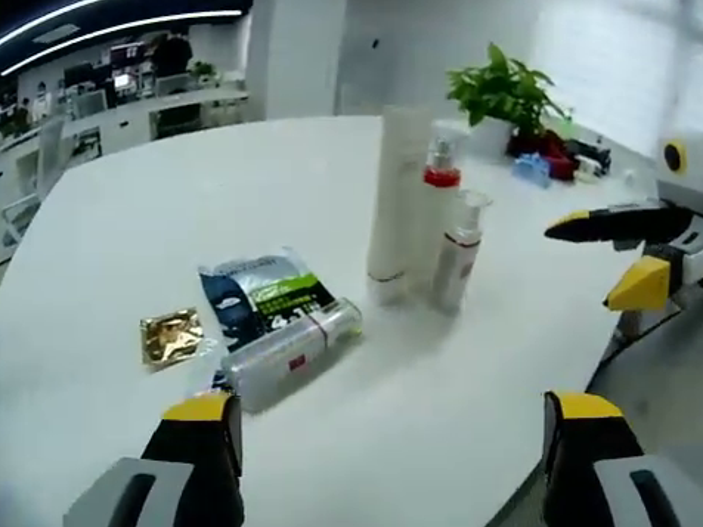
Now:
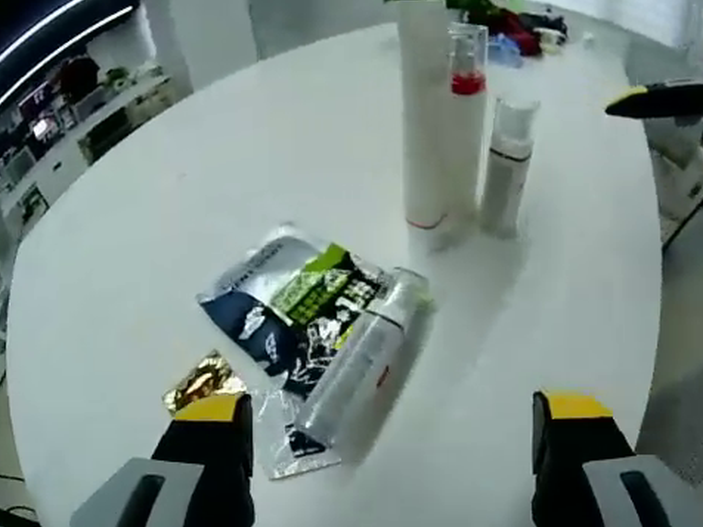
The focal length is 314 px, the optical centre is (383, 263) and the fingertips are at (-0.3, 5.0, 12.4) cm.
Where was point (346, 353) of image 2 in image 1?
[277, 336]
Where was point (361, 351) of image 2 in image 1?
[290, 340]
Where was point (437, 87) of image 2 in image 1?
[411, 175]
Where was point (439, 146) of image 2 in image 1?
[402, 219]
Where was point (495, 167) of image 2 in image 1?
[446, 249]
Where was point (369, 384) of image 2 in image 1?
[284, 362]
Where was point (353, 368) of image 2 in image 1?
[280, 349]
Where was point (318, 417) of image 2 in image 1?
[240, 369]
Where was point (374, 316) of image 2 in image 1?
[311, 321]
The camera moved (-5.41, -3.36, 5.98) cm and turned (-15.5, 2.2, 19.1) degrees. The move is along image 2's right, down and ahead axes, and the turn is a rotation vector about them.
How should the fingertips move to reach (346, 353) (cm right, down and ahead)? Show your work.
Match in image 1: (277, 336)
Lens distortion: small
Corrected for the turn = (277, 336) rotated by (15.5, -2.2, -19.1) degrees = (283, 283)
Disparity in y = 283 - 353 = -70 px
Pixels from centre = 283 - 263 = 20 px
Depth = (focal length * move down - pixels from centre * move ahead) / disparity = (314 * (-3.36) - 20 * 5.98) / (-70) = (-1055.04 - 119.6) / (-70) = -1174.64 / (-70) = 16.8 cm
Right of the camera ≈ -2.1 cm
Down from the camera ≈ 5.0 cm
Offset = (right, down, depth) - fingertips = (-2.1, 5.0, 16.8) - (-0.3, 5.0, 12.4) = (-1.8, 0.0, 4.4) cm
Would closing now pinch that exact spot? no
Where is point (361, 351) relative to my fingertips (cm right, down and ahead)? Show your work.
Match in image 1: (290, 340)
Lens distortion: small
Corrected for the turn = (290, 340) rotated by (15.5, -2.2, -19.1) degrees = (297, 283)
Disparity in y = 283 - 351 = -68 px
Pixels from centre = 283 - 263 = 20 px
Depth = (focal length * move down - pixels from centre * move ahead) / disparity = (314 * (-3.36) - 20 * 5.98) / (-68) = (-1055.04 - 119.6) / (-68) = -1174.64 / (-68) = 17.3 cm
Right of the camera ≈ -1.3 cm
Down from the camera ≈ 5.1 cm
Offset = (right, down, depth) - fingertips = (-1.3, 5.1, 17.3) - (-0.3, 5.0, 12.4) = (-1.0, 0.1, 4.9) cm
Would closing now pinch that exact spot? no
